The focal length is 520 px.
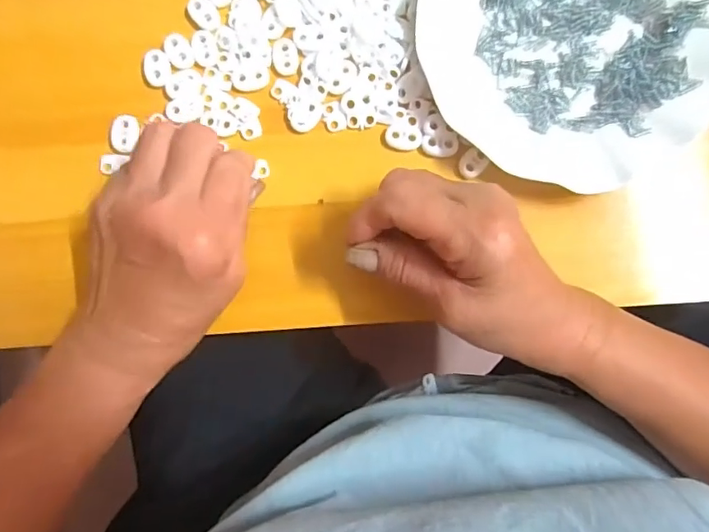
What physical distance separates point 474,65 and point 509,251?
0.479ft

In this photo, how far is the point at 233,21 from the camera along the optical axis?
323 millimetres

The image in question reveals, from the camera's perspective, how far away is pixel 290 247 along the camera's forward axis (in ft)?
1.059

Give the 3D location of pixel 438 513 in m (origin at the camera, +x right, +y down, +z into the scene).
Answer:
(0.036, 0.104, 0.225)

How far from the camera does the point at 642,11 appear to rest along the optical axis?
1.021ft

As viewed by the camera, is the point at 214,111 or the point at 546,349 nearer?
the point at 546,349

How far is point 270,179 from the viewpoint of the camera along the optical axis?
32.3cm

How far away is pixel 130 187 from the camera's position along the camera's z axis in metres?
0.267

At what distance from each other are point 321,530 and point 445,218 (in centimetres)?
14.4

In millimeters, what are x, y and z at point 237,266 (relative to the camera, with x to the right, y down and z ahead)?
(-62, 0, 284)

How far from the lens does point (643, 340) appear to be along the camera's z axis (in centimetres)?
26.8

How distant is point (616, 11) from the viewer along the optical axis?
31.4 cm

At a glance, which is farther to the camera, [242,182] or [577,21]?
[577,21]

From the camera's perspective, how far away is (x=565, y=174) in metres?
0.304

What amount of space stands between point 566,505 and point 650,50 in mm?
265

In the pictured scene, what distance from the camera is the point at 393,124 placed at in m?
0.319

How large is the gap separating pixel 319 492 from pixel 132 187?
0.588 ft

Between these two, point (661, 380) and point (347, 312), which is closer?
point (661, 380)

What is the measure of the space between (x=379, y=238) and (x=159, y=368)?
132mm

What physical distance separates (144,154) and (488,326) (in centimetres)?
19.4

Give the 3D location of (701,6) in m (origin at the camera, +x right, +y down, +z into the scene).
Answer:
(0.209, -0.157, 0.300)
